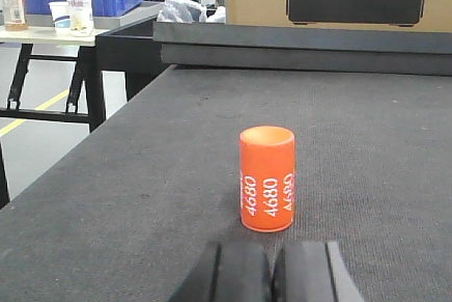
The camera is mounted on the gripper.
The upright orange cylinder has a width of 45 millimetres.
The longest measurement of the upright orange cylinder is around 88 millimetres.
Comparing the upright orange cylinder and the side table, the smaller distance from the camera belongs to the upright orange cylinder.
The estimated distance from the upright orange cylinder to the side table is 1219 millimetres.
